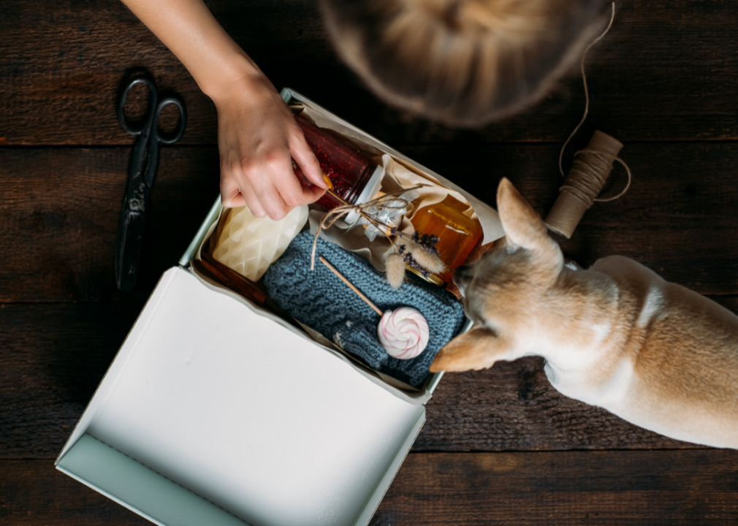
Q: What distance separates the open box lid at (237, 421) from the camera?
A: ~20.6 in
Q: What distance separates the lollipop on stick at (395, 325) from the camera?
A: ~21.0 in
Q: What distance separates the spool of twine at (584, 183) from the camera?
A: ~22.3 in
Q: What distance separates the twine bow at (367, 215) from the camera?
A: ~20.6 in
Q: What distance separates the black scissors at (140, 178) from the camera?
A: ~23.3 in
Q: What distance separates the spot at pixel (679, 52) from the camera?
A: ~23.9 in
